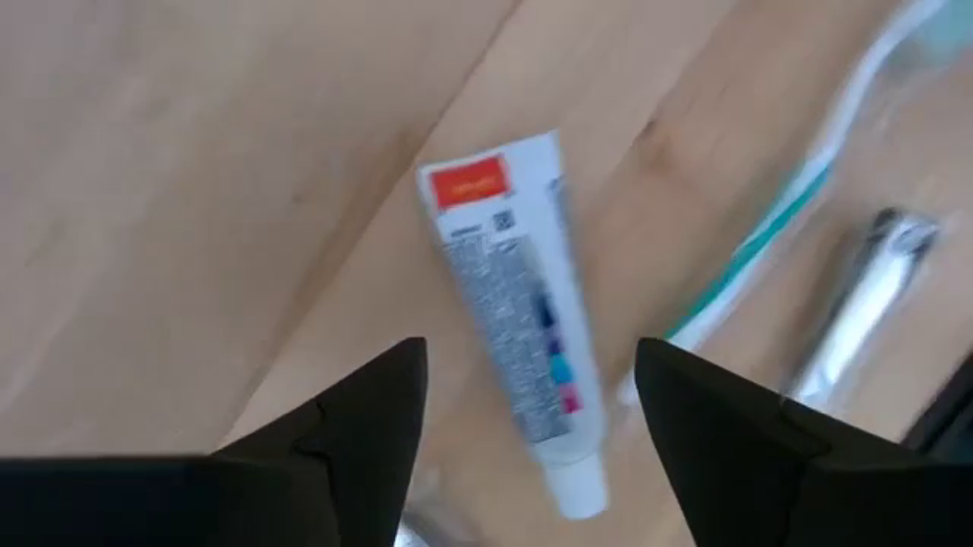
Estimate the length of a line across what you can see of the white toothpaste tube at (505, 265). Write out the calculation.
True size ≈ 8.3 cm
Endpoints: (486, 151), (538, 463)
Apparent size = √((538 - 486)² + (463 - 151)²) = 316 px
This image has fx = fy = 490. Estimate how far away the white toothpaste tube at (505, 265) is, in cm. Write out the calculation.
Distance = focal length · true size / apparent size = 490 · 8.3 / 316 = 12.9 cm
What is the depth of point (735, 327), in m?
0.153
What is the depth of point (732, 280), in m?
0.142
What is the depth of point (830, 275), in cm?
15.1
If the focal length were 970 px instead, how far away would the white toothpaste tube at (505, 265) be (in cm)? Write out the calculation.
Distance = focal length · true size / apparent size = 970 · 8.3 / 316 = 25.5 cm
